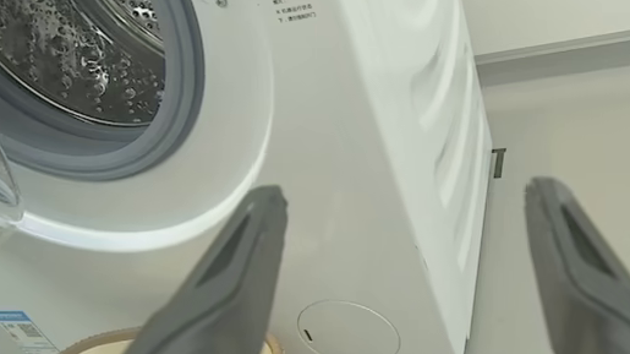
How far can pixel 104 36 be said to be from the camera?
0.626 metres

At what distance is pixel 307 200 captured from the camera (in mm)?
535

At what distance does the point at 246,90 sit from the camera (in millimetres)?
502

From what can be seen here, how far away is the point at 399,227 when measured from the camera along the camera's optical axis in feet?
1.723

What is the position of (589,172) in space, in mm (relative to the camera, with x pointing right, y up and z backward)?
(393, 6, -838)

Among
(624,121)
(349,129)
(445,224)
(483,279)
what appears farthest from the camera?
(624,121)

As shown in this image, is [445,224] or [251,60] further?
[445,224]

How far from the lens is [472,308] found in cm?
72.0

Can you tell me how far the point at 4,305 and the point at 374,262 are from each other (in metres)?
0.484

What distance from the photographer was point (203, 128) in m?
0.549

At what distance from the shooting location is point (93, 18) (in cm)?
62.8

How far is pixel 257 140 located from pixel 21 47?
0.271 metres

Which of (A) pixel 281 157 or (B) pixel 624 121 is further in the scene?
(B) pixel 624 121

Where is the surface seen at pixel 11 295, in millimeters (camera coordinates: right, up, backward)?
(-347, -134, -776)

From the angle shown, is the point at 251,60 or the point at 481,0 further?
the point at 481,0

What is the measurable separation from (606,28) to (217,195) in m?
0.758

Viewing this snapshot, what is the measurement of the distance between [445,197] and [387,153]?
157 millimetres

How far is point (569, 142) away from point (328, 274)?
522 mm

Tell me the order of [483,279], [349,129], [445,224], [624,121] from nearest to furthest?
[349,129] < [445,224] < [483,279] < [624,121]

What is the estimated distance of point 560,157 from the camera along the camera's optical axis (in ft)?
2.919

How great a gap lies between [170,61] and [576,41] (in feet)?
2.559

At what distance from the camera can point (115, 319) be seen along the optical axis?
0.741 metres

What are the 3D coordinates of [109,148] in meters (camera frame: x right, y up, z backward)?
(-0.191, 0.029, -0.607)
